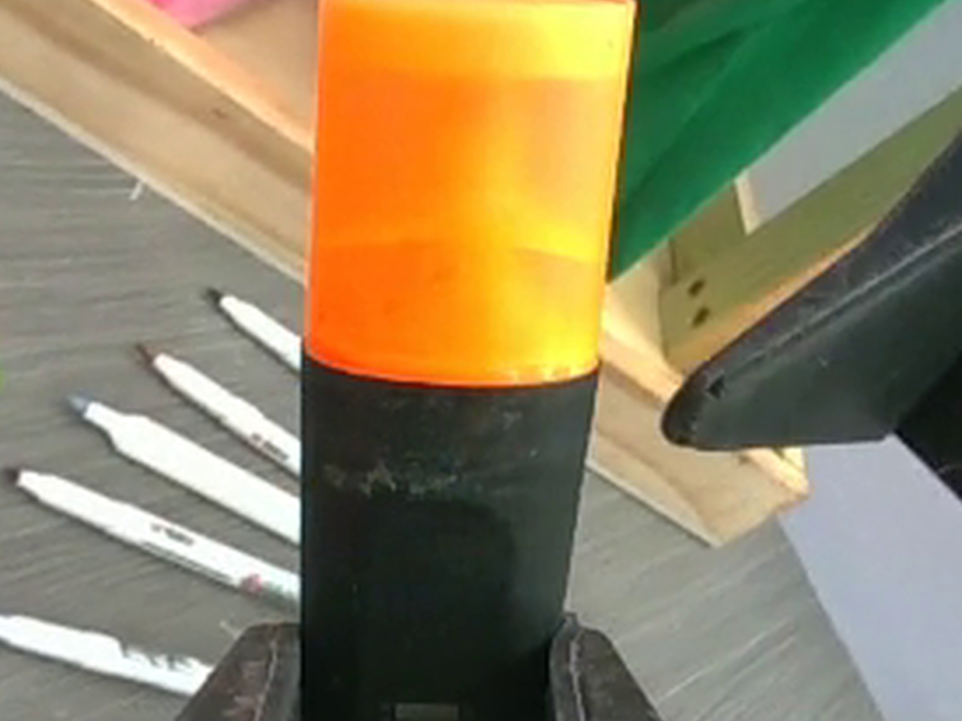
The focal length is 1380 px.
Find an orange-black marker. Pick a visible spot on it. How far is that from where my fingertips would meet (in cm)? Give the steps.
Where the fingertips would meet: pixel (410, 662), depth: about 14.9 cm
Orange-black marker: pixel (474, 96), depth: about 10.9 cm
Ahead = object depth - fingertip depth = 10.9 - 14.9 = -4.0 cm
Right of the fingertips: about 0.6 cm
Down from the fingertips: about -4.9 cm
Distance = sqrt(ahead^2 + right^2 + down^2) = sqrt((-4.0)^2 + 0.6^2 + (-4.9)^2) = 6.4 cm
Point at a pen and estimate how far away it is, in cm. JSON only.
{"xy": [85, 649], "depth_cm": 36.2}
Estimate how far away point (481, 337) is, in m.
0.117
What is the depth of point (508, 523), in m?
0.127
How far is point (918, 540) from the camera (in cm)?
72.8
